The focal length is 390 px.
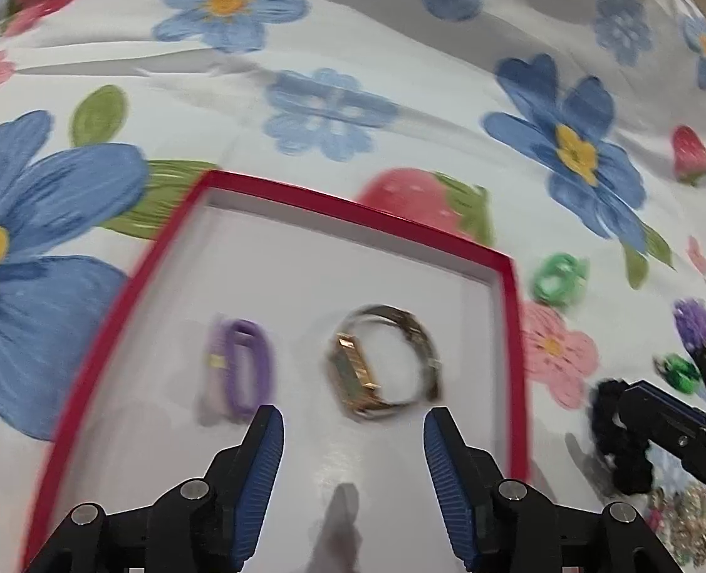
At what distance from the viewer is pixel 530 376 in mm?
227

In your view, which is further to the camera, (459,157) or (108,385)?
(459,157)

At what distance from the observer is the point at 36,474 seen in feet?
0.378

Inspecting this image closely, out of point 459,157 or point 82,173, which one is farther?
point 459,157

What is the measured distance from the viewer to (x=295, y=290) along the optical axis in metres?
0.220

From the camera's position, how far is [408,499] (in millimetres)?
165

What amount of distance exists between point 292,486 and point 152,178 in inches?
8.08

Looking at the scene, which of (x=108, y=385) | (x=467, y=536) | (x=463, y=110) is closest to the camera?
(x=467, y=536)

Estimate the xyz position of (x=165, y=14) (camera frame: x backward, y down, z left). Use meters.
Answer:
(-0.272, -0.268, 0.178)

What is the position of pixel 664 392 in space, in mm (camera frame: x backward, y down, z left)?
(-150, 52, -165)

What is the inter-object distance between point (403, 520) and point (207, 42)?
1.262 feet

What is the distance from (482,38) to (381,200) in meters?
0.256

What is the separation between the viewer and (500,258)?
0.247m

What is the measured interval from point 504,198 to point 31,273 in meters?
0.350

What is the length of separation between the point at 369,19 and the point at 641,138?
0.428 m

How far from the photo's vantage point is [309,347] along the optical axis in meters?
0.202

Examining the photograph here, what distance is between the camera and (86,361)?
139 millimetres

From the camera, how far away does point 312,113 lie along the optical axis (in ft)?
0.996

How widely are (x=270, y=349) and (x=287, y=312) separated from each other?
0.97 inches

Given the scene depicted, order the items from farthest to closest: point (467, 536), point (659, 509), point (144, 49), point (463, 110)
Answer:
point (463, 110), point (144, 49), point (659, 509), point (467, 536)

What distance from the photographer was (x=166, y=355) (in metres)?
0.176

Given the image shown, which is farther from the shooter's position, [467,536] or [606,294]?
[606,294]

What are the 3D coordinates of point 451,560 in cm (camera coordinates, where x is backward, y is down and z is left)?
(-15.0, 13.2, -4.9)
